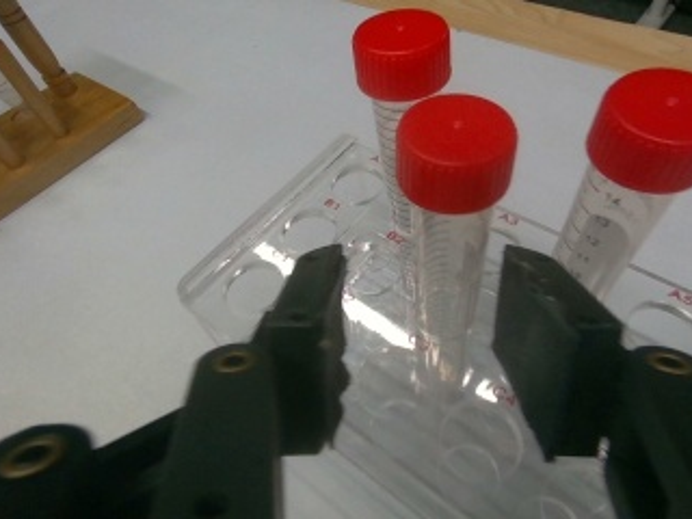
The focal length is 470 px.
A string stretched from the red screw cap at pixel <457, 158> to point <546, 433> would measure 5 cm.
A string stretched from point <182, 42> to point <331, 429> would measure 37 cm.
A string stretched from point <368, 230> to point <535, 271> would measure 6 cm.
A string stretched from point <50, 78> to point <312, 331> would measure 32 cm.
